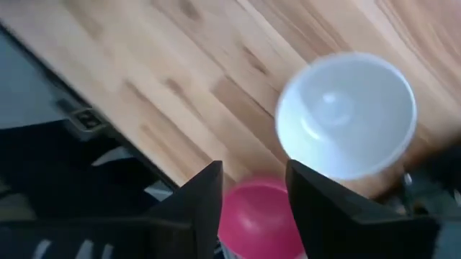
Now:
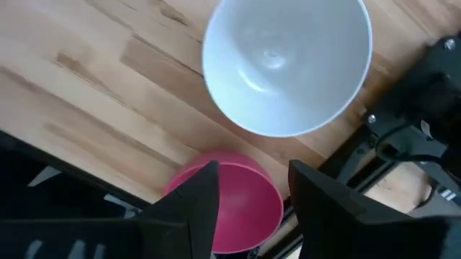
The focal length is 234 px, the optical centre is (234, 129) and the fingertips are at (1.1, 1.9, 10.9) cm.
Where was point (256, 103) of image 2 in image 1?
[310, 148]
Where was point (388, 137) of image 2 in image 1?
[420, 197]
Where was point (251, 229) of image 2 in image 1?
[283, 248]
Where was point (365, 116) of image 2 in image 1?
[402, 176]
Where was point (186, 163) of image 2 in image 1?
[239, 180]
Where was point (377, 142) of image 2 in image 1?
[409, 200]
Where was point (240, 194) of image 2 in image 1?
[280, 215]
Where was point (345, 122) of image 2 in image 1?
[383, 178]
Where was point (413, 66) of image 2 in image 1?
[455, 143]
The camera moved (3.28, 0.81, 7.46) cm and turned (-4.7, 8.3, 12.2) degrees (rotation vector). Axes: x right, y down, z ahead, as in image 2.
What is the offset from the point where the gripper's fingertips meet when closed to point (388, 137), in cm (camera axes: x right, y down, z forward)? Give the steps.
Match in image 1: (420, 197)
Lens distortion: small, but the parallax is too slight for a reliable depth
Depth ~ 27.9 cm
Right of the camera ~ 18.6 cm
Down from the camera ~ 0.9 cm
Offset = (right, down, depth) - fingertips = (18.6, 0.9, 27.9) - (1.1, 1.9, 10.9) = (17.5, -1.0, 17.0) cm
Between the fingers? no
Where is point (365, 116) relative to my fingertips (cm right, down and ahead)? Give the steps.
Match in image 1: (402, 176)
Lens distortion: small
With the camera's turn undone = (402, 176) rotated by (4.7, -8.3, -12.2) degrees = (358, 124)
Parallax in y = 124 - 116 = 8 px, too small to triangulate
Depth ~ 28.8 cm
Right of the camera ~ 16.3 cm
Down from the camera ~ -1.6 cm
Offset = (right, down, depth) - fingertips = (16.3, -1.6, 28.8) - (1.1, 1.9, 10.9) = (15.2, -3.5, 17.9) cm
Between the fingers? no
